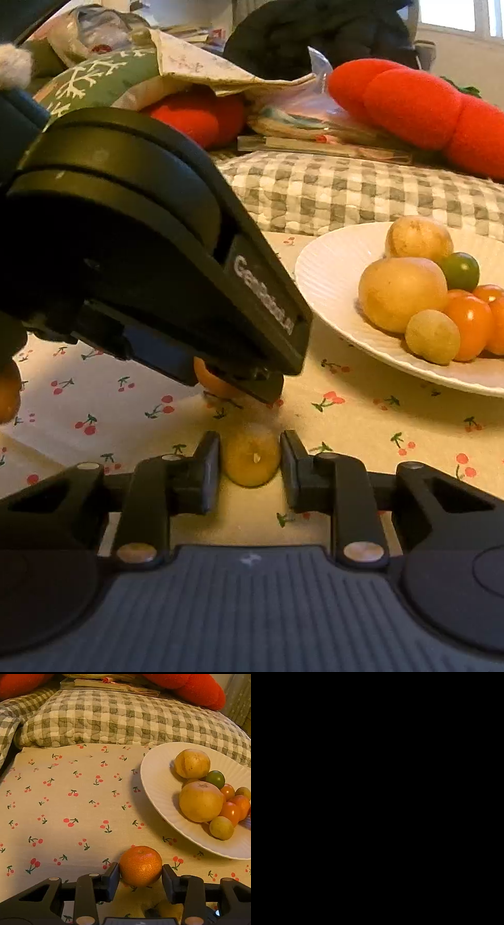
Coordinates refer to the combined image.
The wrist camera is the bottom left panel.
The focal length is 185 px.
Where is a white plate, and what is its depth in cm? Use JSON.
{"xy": [160, 794], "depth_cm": 21.1}
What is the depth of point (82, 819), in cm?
20.8
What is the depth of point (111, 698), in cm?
29.9
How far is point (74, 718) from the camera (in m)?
0.262
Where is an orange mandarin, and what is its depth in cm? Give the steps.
Position in the image: (140, 865)
Edges: (140, 845), (140, 887)
Span in the image = 887 - 845 = 42 px
Real span ≈ 3.4 cm
Distance from the camera = focal length * real span / span in the image = 185 * 3.4 / 42 = 15.0 cm
